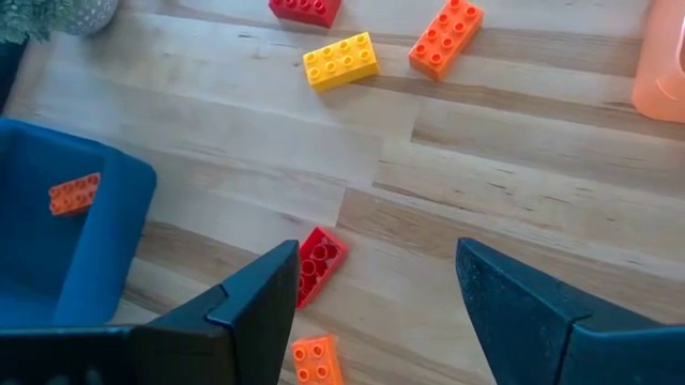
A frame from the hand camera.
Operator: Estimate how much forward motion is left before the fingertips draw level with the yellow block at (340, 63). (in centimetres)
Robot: 24.0
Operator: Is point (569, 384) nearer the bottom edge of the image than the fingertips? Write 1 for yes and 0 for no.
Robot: 1
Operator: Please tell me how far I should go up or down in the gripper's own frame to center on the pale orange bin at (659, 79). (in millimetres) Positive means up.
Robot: 46
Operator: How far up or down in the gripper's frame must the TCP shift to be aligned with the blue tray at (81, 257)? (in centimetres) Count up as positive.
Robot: -10.1
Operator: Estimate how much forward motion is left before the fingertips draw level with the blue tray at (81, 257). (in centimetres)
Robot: 16.4
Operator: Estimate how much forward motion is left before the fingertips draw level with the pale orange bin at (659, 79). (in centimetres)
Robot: 14.3
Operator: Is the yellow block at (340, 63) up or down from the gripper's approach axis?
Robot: up
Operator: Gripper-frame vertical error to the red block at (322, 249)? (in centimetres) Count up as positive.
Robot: -9.4
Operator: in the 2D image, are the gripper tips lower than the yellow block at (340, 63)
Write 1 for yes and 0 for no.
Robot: 1
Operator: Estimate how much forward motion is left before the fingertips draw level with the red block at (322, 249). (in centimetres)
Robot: 16.7
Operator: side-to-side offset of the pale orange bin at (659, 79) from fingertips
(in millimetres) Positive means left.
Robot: -192
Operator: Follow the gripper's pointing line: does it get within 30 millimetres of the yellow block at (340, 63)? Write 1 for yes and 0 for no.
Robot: 0
